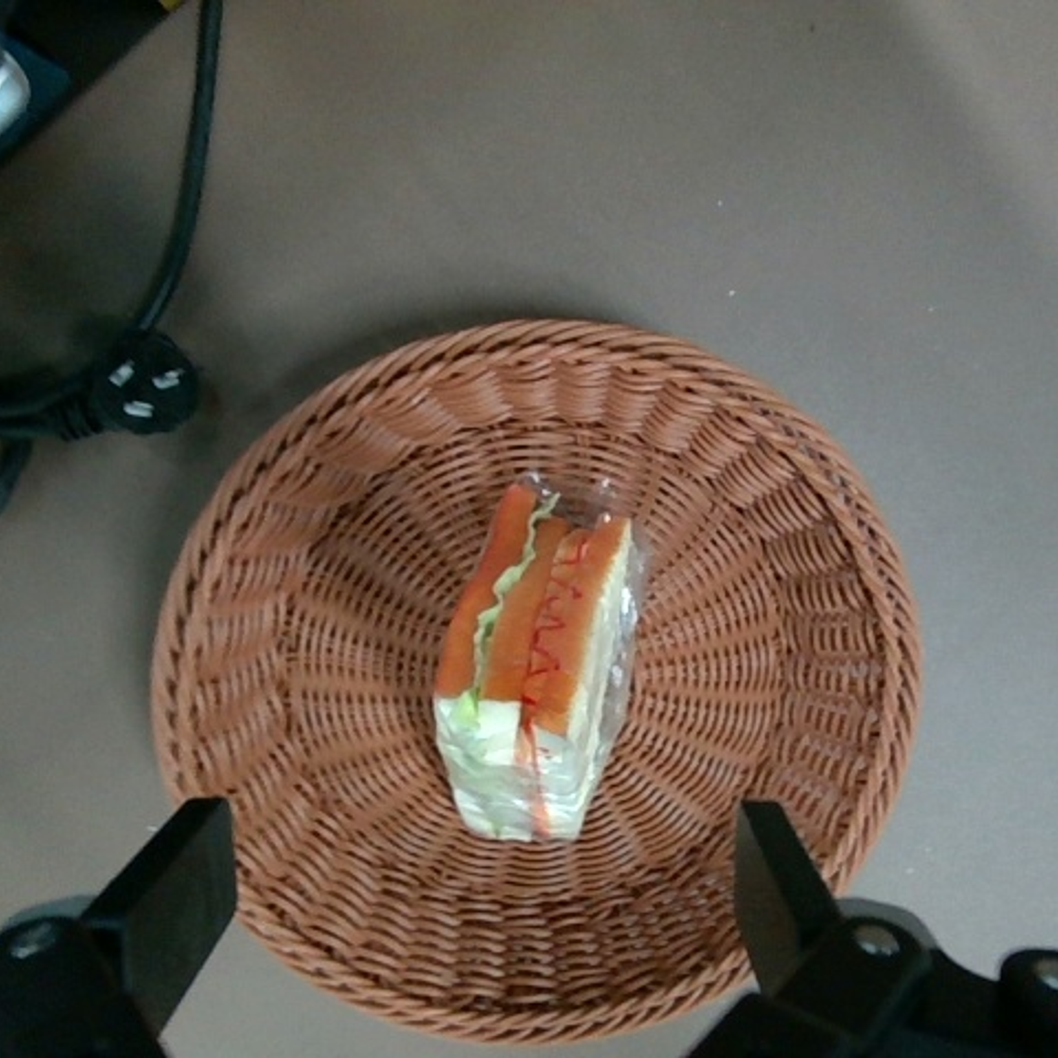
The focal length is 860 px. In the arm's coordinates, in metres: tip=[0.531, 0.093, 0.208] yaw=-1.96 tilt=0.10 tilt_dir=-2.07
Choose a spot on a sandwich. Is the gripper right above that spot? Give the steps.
Sandwich: pixel (532, 677)
Spot straight below the gripper: (482, 661)
Offset right in the picture: about 0.014 m
Offset up in the picture: about -0.003 m
Picture right, in the arm's axes = (cos(yaw), sin(yaw)) = (cos(-1.96), sin(-1.96)) = (-0.379, -0.925)
Picture up, in the arm's axes = (-sin(yaw), cos(yaw)) = (0.925, -0.379)
Move = offset right * picture right + offset up * picture up = 0.014 * (-0.379, -0.925) + (-0.003) * (0.925, -0.379) = (-0.008, -0.012) m
New position = tip + move = (0.531, 0.093) + (-0.008, -0.012) = (0.523, 0.081) m
Length of the move = sqrt((-0.008)^2 + (-0.012)^2) = 0.014 m
Lined up (within 0.02 m)? 0.014 < 0.02, so yes
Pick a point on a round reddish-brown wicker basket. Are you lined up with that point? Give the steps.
Round reddish-brown wicker basket: pixel (325, 563)
Spot straight below the gripper: (482, 661)
Offset right in the picture: about -0.061 m
Offset up in the picture: about 0.012 m
Picture right, in the arm's axes = (cos(yaw), sin(yaw)) = (cos(-1.96), sin(-1.96)) = (-0.379, -0.925)
Picture up, in the arm's axes = (-sin(yaw), cos(yaw)) = (0.925, -0.379)
Move = offset right * picture right + offset up * picture up = -0.061 * (-0.379, -0.925) + 0.012 * (0.925, -0.379) = (0.034, 0.052) m
New position = tip + move = (0.531, 0.093) + (0.034, 0.052) = (0.565, 0.145) m
Length of the move = sqrt(0.034^2 + 0.052^2) = 0.062 m
Lined up (within 0.02 m)? 0.062 >= 0.02, so no
